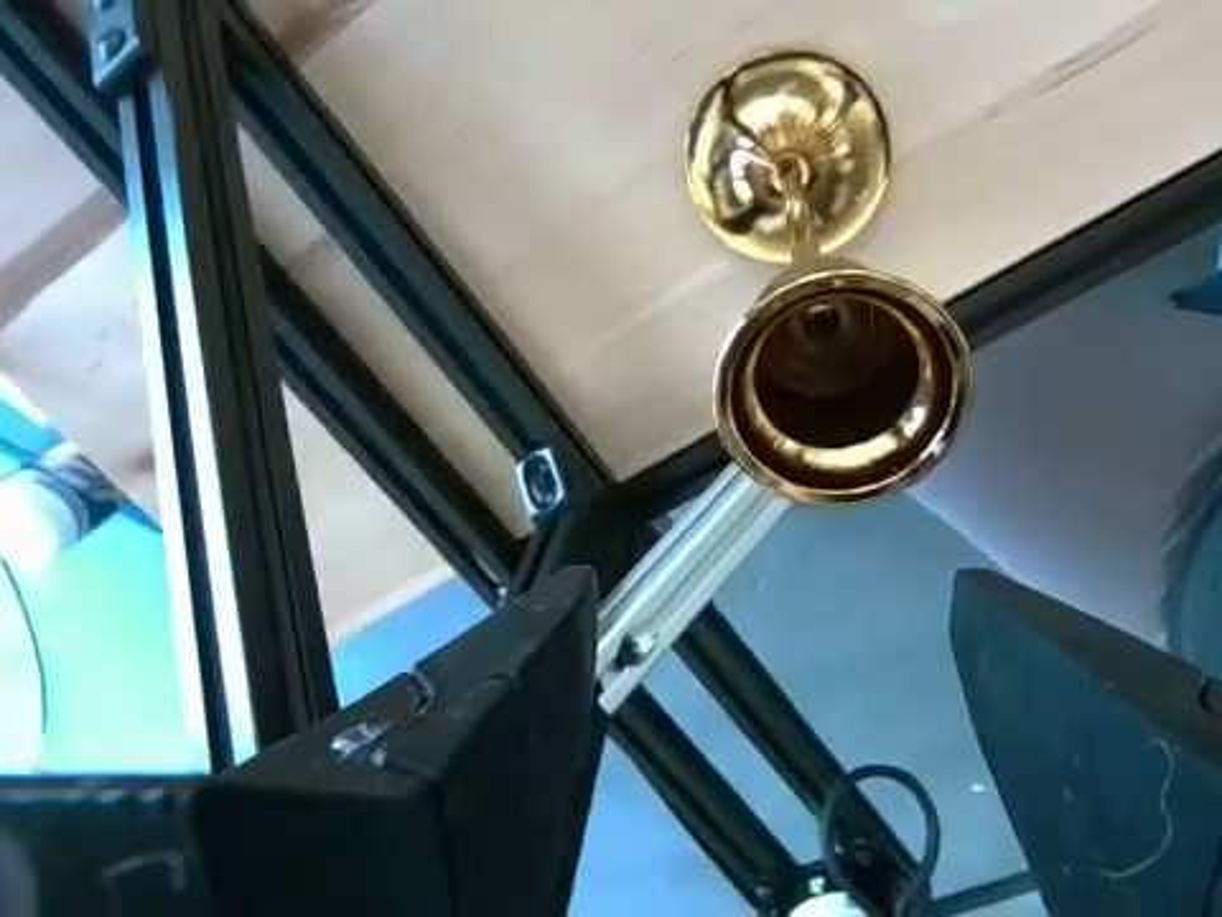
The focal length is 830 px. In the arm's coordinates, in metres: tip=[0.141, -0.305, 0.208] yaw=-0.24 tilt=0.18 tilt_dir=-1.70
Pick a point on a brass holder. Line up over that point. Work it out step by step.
Brass holder: pixel (841, 373)
Where the gripper would land: (718, 230)
Offset right in the image: about 0.011 m
Offset up in the image: about 0.023 m (as if seen from straight overhead; perspective puts the point's pixel below the landing spot)
Image right, in the arm's axes = (cos(yaw), sin(yaw)) = (cos(-0.24), sin(-0.24)) = (0.971, -0.238)
Image up, in the arm's axes = (-sin(yaw), cos(yaw)) = (0.238, 0.971)
Move = offset right * image right + offset up * image up = 0.011 * (0.971, -0.238) + 0.023 * (0.238, 0.971) = (0.016, 0.020) m
Target = tip + move = (0.141, -0.305) + (0.016, 0.020) = (0.157, -0.285) m
Distance to move = sqrt(0.016^2 + 0.020^2) = 0.026 m
Lined up already (within 0.02 m)? 0.026 >= 0.02, so no
